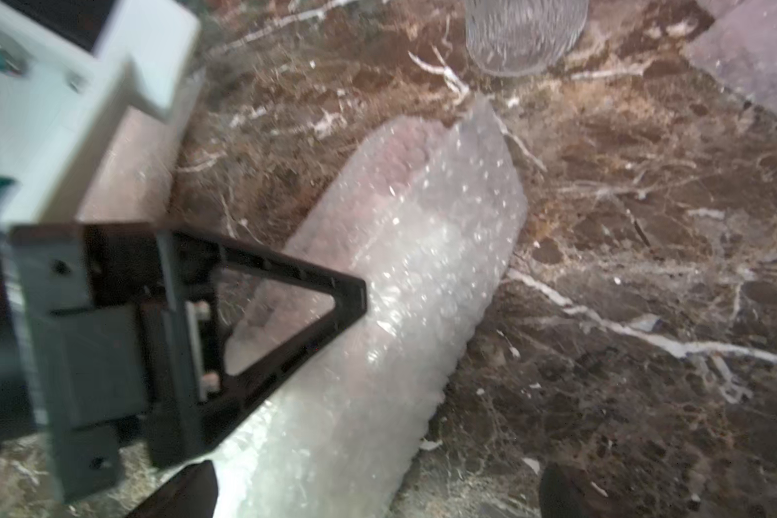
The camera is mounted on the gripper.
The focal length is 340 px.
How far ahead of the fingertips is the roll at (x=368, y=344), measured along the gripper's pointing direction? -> The roll at (x=368, y=344): 51 mm.
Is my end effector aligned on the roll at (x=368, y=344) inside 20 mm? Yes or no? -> Yes
